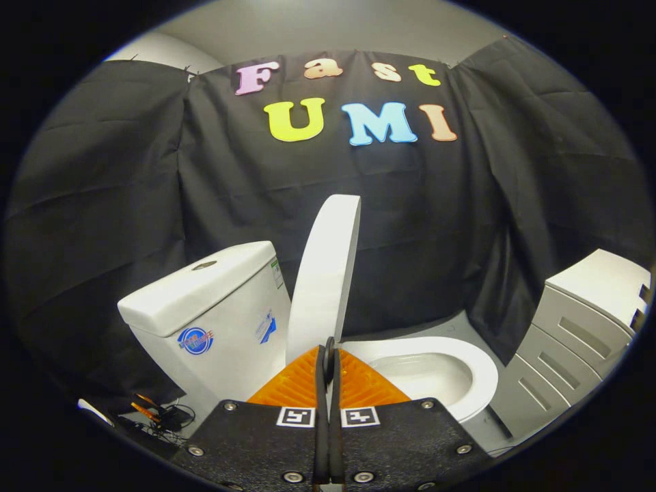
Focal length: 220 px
depth to the white ceramic cistern @ (210, 307):
25 centimeters.
distance point (407, 271) to the white ceramic cistern @ (210, 307):
100 centimeters.
camera range to point (340, 188):
99 centimeters.
estimated depth of point (264, 307):
38 centimeters.
